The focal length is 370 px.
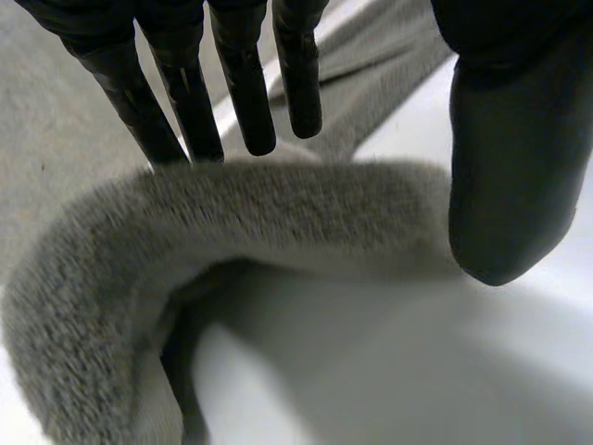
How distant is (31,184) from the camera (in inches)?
23.71

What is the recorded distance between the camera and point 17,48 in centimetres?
55.7

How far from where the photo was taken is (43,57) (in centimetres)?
57.5

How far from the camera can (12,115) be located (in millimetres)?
570

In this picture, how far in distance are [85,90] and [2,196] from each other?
0.220 meters

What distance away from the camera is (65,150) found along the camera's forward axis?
61.7 centimetres

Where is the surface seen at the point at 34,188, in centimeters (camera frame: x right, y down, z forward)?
(-44.2, -6.2, 60.6)

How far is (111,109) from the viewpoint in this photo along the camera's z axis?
64.1 centimetres

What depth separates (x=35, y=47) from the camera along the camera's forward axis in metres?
0.568

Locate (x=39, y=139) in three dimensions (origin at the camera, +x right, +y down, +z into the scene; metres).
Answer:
(-0.426, -0.142, 0.594)

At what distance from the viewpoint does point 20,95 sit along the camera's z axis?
570 mm

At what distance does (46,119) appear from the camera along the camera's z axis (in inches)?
23.38

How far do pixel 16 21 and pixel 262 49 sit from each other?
0.415 m

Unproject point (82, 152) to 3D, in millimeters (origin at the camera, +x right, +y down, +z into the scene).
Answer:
(-375, -128, 632)
